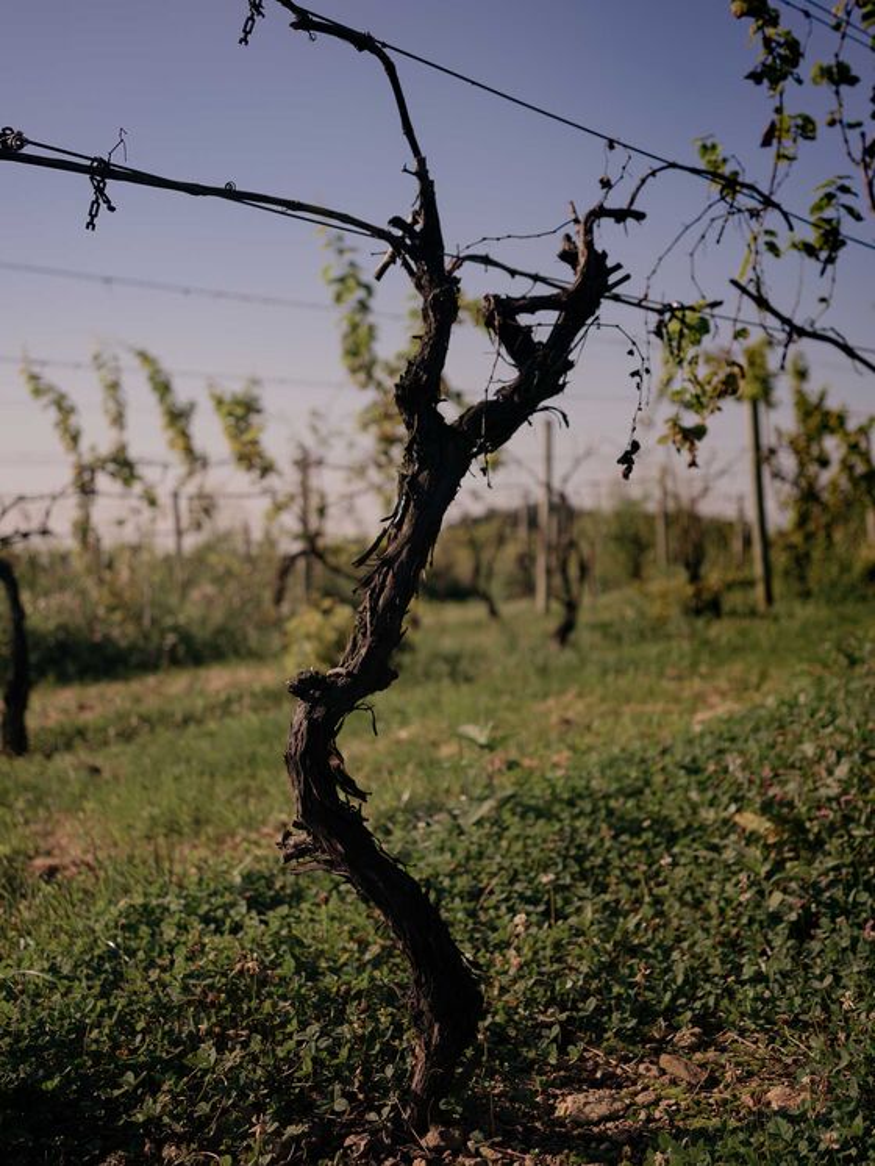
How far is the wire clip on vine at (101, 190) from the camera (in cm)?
296.1
